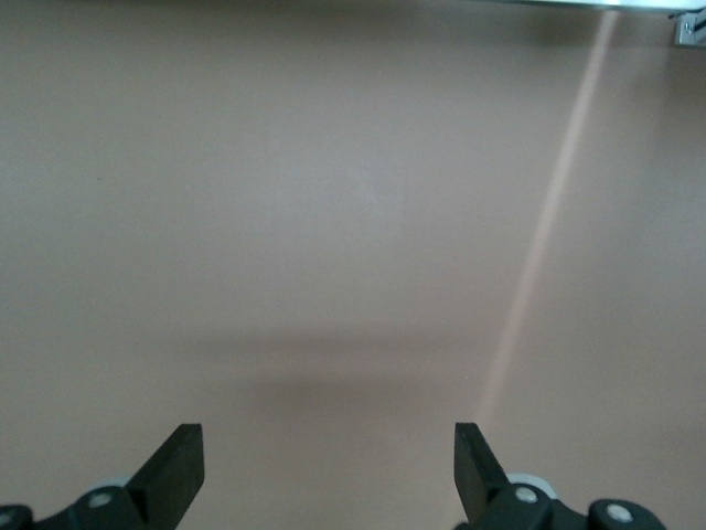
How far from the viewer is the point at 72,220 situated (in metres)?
0.579

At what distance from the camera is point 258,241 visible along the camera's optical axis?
59.5 cm

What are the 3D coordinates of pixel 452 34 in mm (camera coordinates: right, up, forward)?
(135, 328, 593)

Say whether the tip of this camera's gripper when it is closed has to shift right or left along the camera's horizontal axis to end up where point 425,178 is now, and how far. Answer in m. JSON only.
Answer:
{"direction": "right", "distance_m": 0.107}

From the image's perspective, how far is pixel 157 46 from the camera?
1.875 feet

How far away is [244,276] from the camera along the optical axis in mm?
596

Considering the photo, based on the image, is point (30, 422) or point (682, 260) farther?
point (682, 260)

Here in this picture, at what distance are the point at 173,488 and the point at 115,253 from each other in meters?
0.541

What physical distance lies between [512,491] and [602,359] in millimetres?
620

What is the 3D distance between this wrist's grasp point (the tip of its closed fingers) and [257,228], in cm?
46.4

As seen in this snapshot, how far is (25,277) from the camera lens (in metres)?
0.580

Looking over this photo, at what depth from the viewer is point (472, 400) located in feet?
2.044

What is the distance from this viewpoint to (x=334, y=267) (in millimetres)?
603

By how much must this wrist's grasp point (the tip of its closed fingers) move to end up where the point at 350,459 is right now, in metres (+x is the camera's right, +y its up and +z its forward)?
(0.001, -0.213, 0.454)

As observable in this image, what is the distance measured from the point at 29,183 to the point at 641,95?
866 millimetres

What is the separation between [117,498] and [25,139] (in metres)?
0.645

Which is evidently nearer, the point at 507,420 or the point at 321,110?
the point at 321,110

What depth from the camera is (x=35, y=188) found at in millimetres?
574

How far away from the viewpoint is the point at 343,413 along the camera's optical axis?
24.18 inches

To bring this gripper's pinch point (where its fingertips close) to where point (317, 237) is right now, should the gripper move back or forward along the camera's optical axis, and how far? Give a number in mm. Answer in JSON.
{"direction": "forward", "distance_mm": 435}

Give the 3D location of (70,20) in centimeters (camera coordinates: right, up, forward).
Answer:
(-38.0, 33.1, 56.3)

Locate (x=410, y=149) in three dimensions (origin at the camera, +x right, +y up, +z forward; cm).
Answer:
(7.6, 16.8, 59.9)

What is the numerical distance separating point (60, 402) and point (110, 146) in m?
0.362

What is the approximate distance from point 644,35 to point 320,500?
816 millimetres

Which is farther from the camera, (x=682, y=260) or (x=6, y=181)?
(x=682, y=260)
